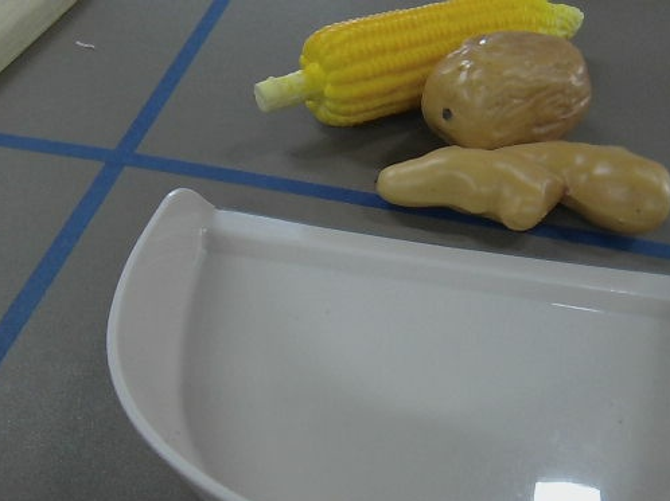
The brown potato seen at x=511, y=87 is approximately 55mm in width.
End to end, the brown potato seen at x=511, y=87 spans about 82mm.
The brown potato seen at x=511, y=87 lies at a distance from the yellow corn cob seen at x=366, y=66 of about 70mm.
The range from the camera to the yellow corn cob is 302mm.
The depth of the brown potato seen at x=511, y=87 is 288mm.
